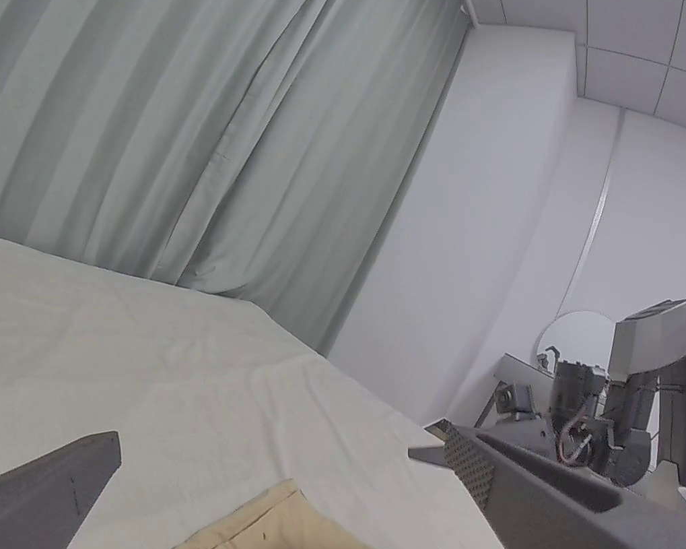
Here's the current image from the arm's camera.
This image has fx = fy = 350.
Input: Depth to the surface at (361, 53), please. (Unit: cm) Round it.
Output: 159 cm from the camera.
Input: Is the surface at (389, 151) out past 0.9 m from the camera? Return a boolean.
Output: True
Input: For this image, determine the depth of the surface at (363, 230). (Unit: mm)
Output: Looks like 2167 mm.
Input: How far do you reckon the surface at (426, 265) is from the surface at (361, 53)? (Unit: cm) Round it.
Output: It comes to 128 cm.
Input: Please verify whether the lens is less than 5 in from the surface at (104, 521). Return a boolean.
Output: False
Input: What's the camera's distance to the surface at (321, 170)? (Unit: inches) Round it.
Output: Close to 65 in.
